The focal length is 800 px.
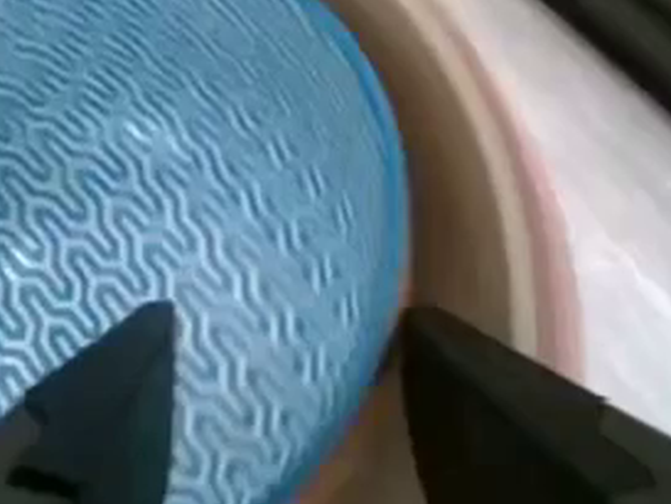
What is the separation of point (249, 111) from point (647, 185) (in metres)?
0.174

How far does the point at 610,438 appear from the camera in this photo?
7.2 centimetres

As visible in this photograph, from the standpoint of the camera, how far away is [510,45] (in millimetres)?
296

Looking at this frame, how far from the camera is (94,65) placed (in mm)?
149

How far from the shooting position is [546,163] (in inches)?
10.95

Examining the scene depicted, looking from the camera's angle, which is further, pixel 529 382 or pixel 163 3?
pixel 163 3

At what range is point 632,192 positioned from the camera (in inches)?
10.71

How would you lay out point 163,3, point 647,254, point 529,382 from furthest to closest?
point 647,254 > point 163,3 > point 529,382

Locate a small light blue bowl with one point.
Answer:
(40, 224)

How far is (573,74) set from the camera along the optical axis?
289mm

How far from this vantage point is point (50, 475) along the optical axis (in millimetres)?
59

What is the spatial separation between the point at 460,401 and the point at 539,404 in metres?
0.010

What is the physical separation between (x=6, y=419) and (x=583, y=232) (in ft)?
0.751

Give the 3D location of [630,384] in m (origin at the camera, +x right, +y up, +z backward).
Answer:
(0.084, -0.038, -0.252)

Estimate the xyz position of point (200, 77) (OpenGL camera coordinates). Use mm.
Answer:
(-25, 32, -144)

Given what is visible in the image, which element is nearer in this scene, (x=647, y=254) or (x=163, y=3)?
(x=163, y=3)

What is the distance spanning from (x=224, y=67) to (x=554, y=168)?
16.3cm

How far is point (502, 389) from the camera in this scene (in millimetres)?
81
